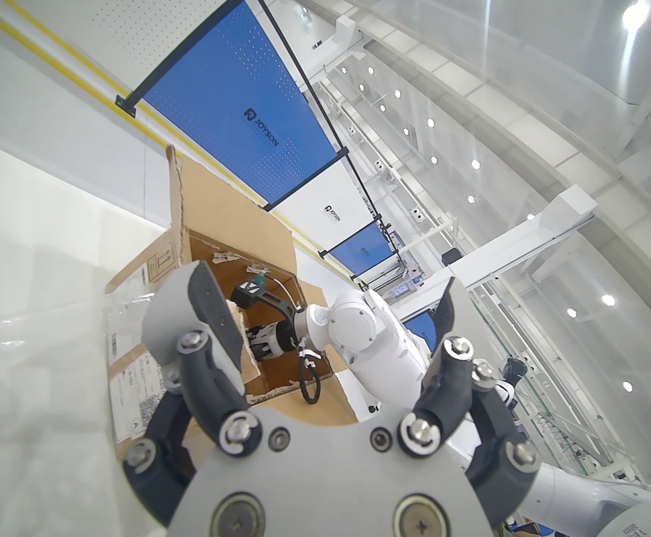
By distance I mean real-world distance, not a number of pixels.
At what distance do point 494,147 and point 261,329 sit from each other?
9.57 meters

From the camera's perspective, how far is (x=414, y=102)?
843.7cm

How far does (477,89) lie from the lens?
22.922 feet

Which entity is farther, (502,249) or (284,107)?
(502,249)

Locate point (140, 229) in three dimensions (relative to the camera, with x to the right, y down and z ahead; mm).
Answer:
(-371, -76, 456)

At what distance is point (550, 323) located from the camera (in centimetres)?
787.8

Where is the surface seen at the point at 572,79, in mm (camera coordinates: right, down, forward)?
(6031, -4736, 5303)

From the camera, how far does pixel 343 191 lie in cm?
302.2

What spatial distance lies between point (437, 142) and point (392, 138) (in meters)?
1.63

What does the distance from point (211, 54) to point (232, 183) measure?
104.9cm

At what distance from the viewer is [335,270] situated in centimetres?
441.4

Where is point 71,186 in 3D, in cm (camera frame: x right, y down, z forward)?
(-43.0, -13.4, 37.2)

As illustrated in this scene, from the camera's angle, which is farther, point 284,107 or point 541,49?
point 541,49

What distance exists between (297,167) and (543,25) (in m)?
7.87

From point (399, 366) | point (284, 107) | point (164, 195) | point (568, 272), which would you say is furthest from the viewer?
point (568, 272)

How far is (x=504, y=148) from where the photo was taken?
714.1 centimetres

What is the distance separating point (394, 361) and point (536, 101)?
9611mm

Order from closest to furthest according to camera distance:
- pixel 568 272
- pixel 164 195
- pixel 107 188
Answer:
pixel 107 188 → pixel 164 195 → pixel 568 272

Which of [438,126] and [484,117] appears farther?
[438,126]

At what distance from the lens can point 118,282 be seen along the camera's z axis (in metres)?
0.33

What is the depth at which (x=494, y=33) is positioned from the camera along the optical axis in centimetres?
613.8

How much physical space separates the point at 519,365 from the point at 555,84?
310.66 inches

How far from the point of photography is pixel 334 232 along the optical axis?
365.5 centimetres
